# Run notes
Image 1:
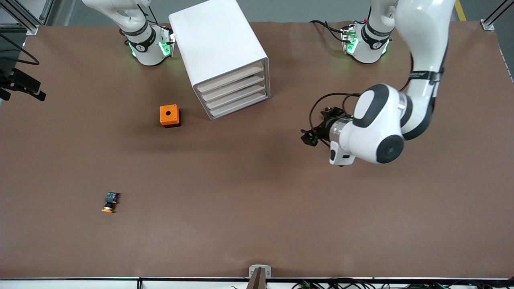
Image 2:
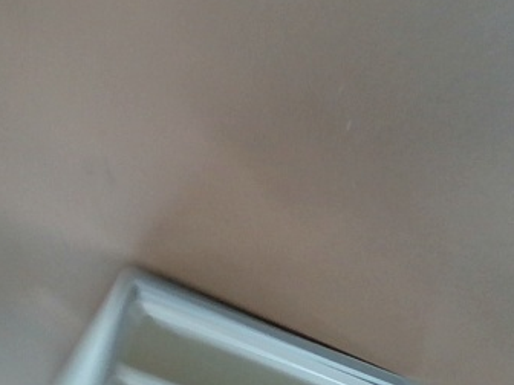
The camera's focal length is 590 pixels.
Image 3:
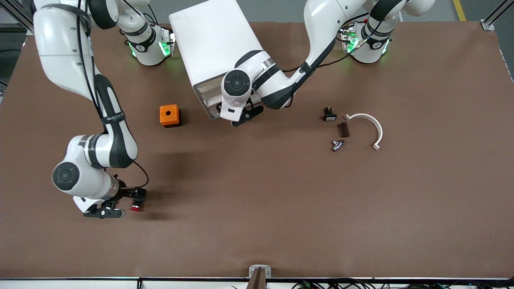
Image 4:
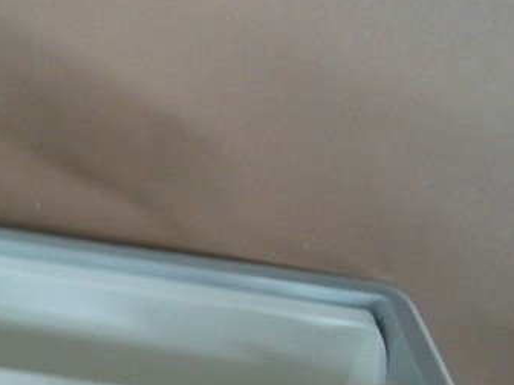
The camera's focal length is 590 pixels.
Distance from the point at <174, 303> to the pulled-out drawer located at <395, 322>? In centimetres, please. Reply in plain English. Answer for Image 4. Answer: Around 9.8 centimetres.
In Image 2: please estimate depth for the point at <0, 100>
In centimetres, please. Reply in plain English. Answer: 37.7 centimetres or so.
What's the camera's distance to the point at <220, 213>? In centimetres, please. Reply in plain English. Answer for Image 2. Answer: 43.0 centimetres, roughly.
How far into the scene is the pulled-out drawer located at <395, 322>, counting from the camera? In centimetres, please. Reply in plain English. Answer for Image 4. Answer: Approximately 27.0 centimetres.
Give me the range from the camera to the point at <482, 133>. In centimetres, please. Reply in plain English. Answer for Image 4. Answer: About 25.7 centimetres from the camera.
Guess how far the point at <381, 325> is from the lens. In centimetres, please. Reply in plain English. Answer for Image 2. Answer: The point at <381, 325> sits about 50.3 centimetres away.
